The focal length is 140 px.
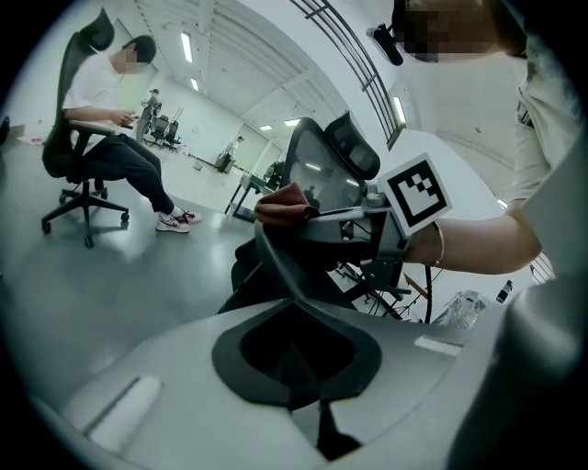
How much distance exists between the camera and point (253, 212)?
226.3 cm

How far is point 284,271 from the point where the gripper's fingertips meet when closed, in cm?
3.6

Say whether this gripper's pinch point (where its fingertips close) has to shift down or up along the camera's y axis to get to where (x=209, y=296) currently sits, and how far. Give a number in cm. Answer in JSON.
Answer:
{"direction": "down", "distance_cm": 32.9}

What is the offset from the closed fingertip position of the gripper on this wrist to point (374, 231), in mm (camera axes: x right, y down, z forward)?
(81, -54, 30)

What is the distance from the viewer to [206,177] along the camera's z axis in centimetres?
371.4

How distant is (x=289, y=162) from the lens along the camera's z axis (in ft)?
1.37

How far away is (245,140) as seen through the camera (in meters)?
5.07

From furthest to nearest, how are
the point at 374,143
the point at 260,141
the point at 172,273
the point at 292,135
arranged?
the point at 260,141 > the point at 374,143 > the point at 172,273 > the point at 292,135

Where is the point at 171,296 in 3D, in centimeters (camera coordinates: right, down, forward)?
(-63.4, 33.7, 54.4)

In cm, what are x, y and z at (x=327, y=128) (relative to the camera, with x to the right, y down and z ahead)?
(12.2, -37.1, 42.2)

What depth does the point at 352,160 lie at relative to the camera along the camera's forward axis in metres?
0.55

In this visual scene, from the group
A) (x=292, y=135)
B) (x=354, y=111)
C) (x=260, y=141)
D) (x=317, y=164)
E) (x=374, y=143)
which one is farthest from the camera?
(x=260, y=141)

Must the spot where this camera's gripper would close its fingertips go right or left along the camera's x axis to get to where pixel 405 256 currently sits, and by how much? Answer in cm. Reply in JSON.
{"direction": "right", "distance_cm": 13.3}

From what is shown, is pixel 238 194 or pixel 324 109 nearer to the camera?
pixel 324 109

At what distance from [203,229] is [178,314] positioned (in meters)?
0.89

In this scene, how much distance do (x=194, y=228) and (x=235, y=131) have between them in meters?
5.80

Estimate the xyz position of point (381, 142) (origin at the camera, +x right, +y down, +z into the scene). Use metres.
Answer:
(1.807, -1.838, 2.262)

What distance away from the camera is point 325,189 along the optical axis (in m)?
0.54

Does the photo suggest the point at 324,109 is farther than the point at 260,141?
No

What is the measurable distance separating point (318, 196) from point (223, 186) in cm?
433.7

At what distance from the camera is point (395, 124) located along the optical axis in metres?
2.41

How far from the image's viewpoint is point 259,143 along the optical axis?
5.36 m

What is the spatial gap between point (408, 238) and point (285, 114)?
4493mm

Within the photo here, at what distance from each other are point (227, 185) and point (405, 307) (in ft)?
18.18

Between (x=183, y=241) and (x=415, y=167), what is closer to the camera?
(x=415, y=167)

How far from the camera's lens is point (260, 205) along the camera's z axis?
7.39 inches

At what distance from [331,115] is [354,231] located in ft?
11.10
